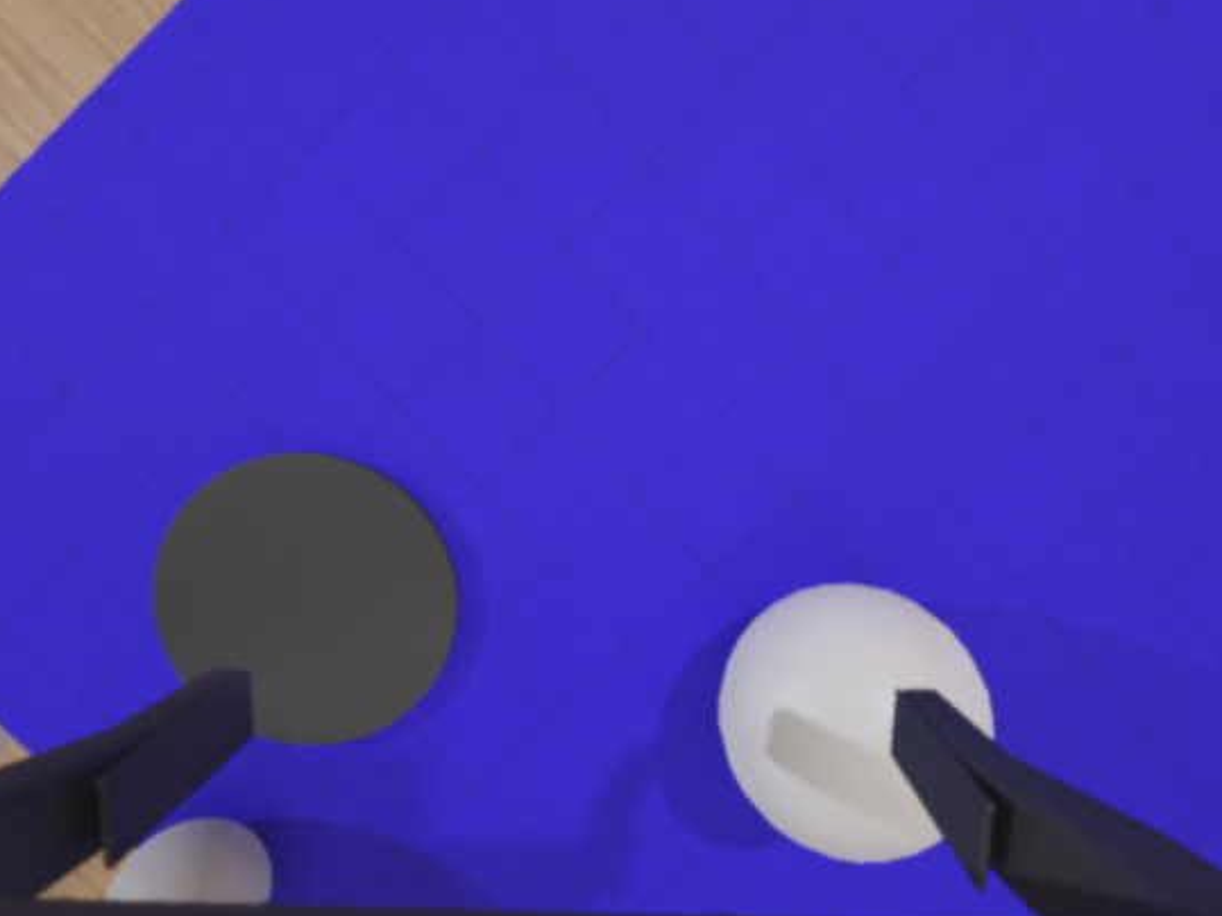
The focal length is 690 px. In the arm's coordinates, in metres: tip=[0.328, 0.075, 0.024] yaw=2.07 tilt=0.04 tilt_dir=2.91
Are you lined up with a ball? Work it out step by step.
Ball: at (839, 715)
Going straight down, the gripper lands at: (599, 559)
Gap right in the image ~ 0.055 m
Gap up in the image ~ -0.019 m
Image right, in the arm's axes = (cos(yaw), sin(yaw)) = (cos(2.07), sin(2.07)) = (-0.479, 0.878)
Image up, in the arm's axes = (-sin(yaw), cos(yaw)) = (-0.878, -0.479)
Move = gap right * image right + gap up * image up = 0.055 * (-0.479, 0.878) + (-0.019) * (-0.878, -0.479) = (-0.010, 0.057) m
Goal = tip + move = (0.328, 0.075) + (-0.010, 0.057) = (0.318, 0.132) m
Length of the move = sqrt((-0.010)**2 + 0.057**2) = 0.058 m
Lined up (within 0.02 m)? 0.058 >= 0.02, so no
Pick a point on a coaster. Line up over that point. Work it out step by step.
Coaster: at (309, 592)
Going straight down, the gripper lands at: (599, 559)
Gap right in the image ~ -0.085 m
Gap up in the image ~ -0.011 m
Image right, in the arm's axes = (cos(yaw), sin(yaw)) = (cos(2.07), sin(2.07)) = (-0.479, 0.878)
Image up, in the arm's axes = (-sin(yaw), cos(yaw)) = (-0.878, -0.479)
Move = gap right * image right + gap up * image up = -0.085 * (-0.479, 0.878) + (-0.011) * (-0.878, -0.479) = (0.050, -0.069) m
Goal = tip + move = (0.328, 0.075) + (0.050, -0.069) = (0.378, 0.006) m
Length of the move = sqrt(0.050**2 + (-0.069)**2) = 0.085 m
Lined up before moving (within 0.02 m)? 0.085 >= 0.02, so no
